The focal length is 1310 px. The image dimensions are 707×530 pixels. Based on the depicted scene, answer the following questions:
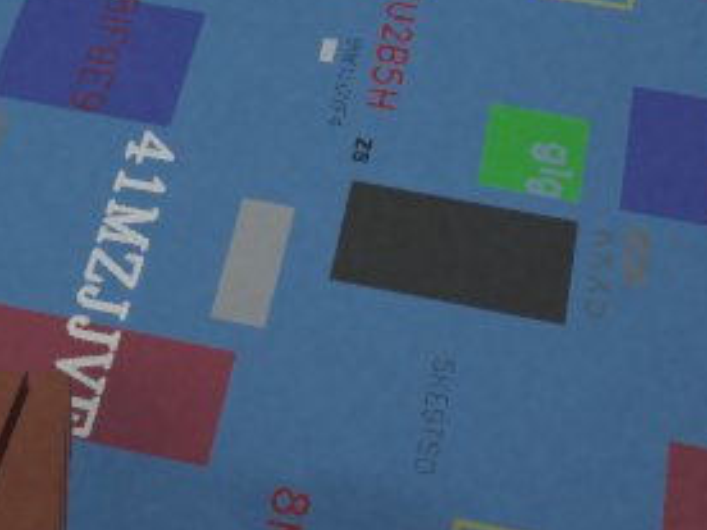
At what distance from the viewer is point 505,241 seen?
13.0 centimetres

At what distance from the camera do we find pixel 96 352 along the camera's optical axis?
123mm

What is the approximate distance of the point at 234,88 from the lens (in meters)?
0.137

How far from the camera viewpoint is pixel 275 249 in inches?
5.06

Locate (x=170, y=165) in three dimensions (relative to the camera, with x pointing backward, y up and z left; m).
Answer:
(-0.133, 0.010, 0.019)

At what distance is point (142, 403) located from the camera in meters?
0.121

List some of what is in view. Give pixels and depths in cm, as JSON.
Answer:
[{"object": "book", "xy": [257, 249], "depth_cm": 12.8}]

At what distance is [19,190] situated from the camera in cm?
13.1

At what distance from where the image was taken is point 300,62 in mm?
139

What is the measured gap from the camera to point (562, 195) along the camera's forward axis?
0.132 meters
